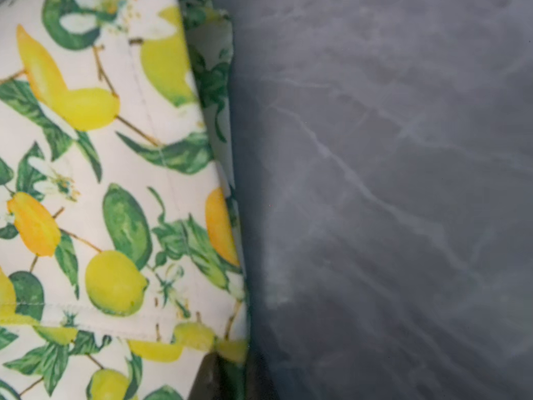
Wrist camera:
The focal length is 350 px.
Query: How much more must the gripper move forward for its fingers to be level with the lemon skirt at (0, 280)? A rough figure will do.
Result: 39 mm
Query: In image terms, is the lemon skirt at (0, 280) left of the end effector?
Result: yes
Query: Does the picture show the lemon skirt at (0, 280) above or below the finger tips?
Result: above
